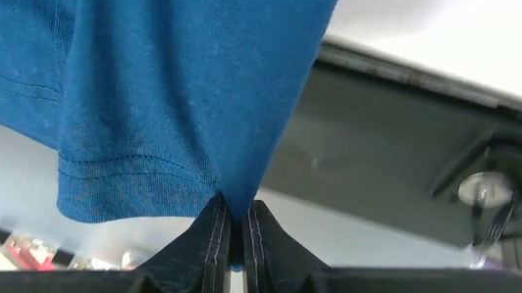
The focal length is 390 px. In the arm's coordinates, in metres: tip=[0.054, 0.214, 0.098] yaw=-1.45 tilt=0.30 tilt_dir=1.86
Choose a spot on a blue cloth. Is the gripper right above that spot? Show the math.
Blue cloth: at (147, 45)
Where the gripper would land: (286, 46)
Error right in the picture ~ -0.057 m
Error up in the picture ~ 0.019 m
Picture right, in the arm's axes = (cos(yaw), sin(yaw)) = (cos(-1.45), sin(-1.45)) = (0.121, -0.993)
Picture up, in the arm's axes = (-sin(yaw), cos(yaw)) = (0.993, 0.121)
Move = error right * picture right + error up * picture up = -0.057 * (0.121, -0.993) + 0.019 * (0.993, 0.121) = (0.012, 0.059) m
Goal = tip + move = (0.054, 0.214) + (0.012, 0.059) = (0.066, 0.273) m
Length of the move = sqrt(0.012**2 + 0.059**2) = 0.060 m
Lined up (within 0.02 m)? 0.060 >= 0.02, so no
